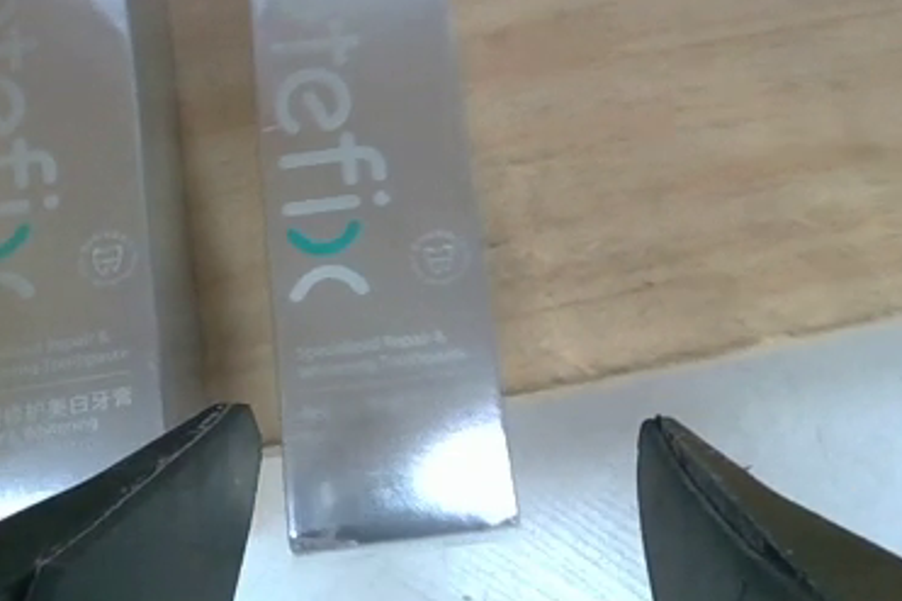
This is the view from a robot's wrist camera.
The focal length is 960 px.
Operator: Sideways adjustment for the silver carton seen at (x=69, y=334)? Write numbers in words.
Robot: Eight centimetres left.
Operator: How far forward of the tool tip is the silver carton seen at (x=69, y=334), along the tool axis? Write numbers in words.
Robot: Three centimetres.
